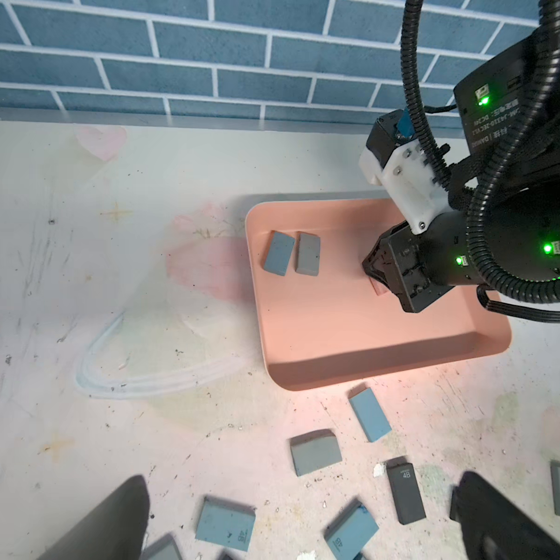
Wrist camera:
To find the blue-grey eraser @ column 227, row 521 in the image after spotting the grey-blue eraser @ column 370, row 415, should I look left or right? Format: JSON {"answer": "left"}
Looking through the back of a transparency of this image, is the blue-grey eraser @ column 227, row 521 on the right or left of the grey-blue eraser @ column 370, row 415? Format: JSON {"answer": "right"}
If y increases upward from the bottom of the image, is the y of the grey-blue eraser @ column 370, row 415 minus the y of the blue-grey eraser @ column 227, row 521 negative or positive? Format: JSON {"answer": "positive"}
